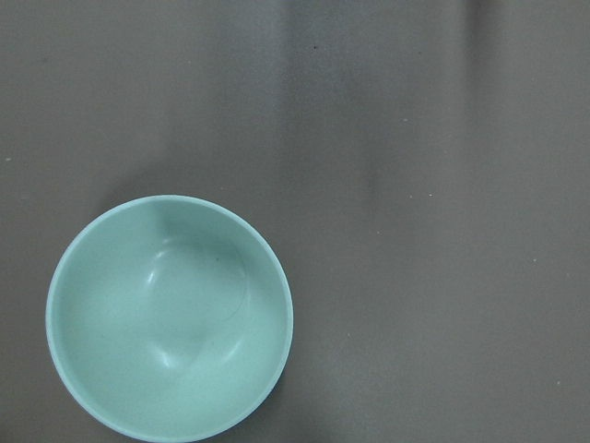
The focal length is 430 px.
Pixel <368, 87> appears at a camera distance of 29 centimetres.
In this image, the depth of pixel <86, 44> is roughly 29 centimetres.
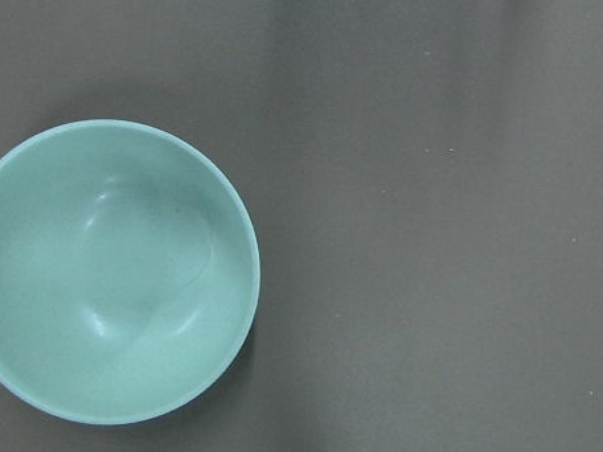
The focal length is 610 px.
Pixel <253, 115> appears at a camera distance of 33 centimetres.
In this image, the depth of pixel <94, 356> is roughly 32 centimetres.
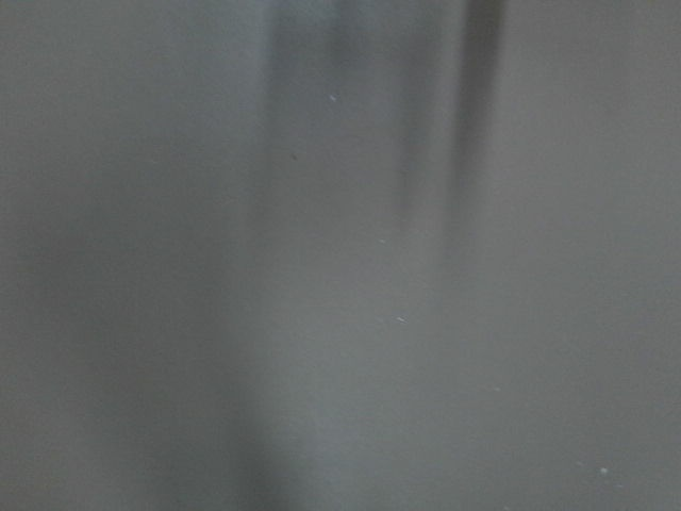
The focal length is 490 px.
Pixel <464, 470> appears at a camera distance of 33 centimetres.
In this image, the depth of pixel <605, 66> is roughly 33 centimetres.
